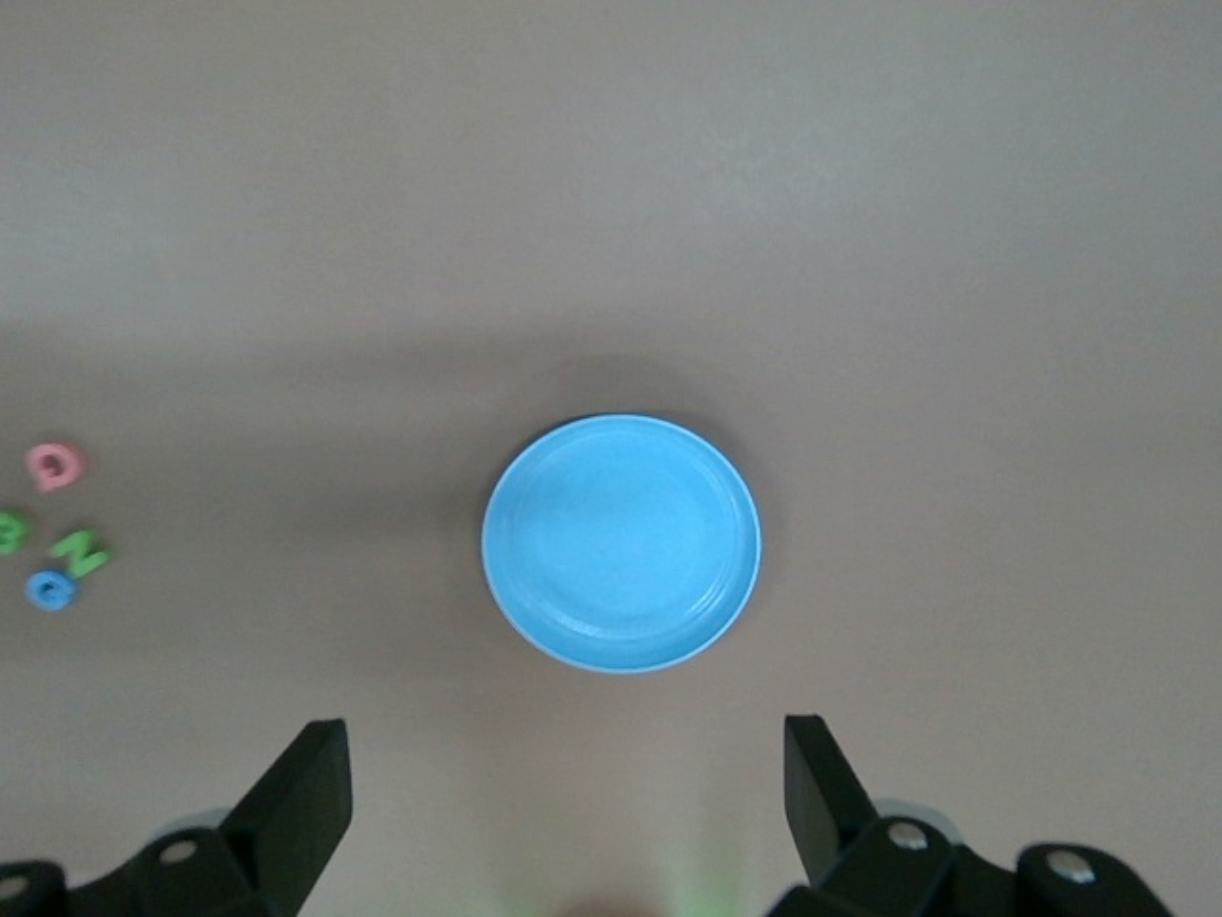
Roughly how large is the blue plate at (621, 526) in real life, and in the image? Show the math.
Real size ≈ 19.7 cm
Edge pixels: (484, 543), (760, 543)
Size in pixels = 760 - 484 = 276 px
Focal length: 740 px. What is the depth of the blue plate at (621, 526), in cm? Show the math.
Depth = focal length * real size / size in pixels = 740 * 19.7 / 276 = 52.8 cm
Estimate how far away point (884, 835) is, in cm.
10.4
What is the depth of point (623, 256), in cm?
49.4
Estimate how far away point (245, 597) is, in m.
0.572
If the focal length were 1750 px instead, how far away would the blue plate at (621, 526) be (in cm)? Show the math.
Depth = focal length * real size / size in pixels = 1750 * 19.7 / 276 = 124.9 cm
